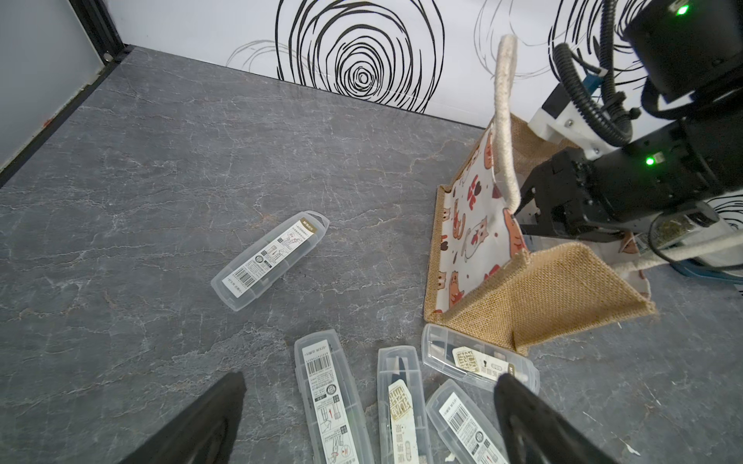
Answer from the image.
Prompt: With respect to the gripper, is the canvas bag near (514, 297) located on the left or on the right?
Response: right

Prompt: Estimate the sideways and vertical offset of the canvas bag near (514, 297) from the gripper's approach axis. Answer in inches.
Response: right: 6.3, down: 3.9

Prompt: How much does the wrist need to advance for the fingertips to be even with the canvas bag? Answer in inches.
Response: 6.4

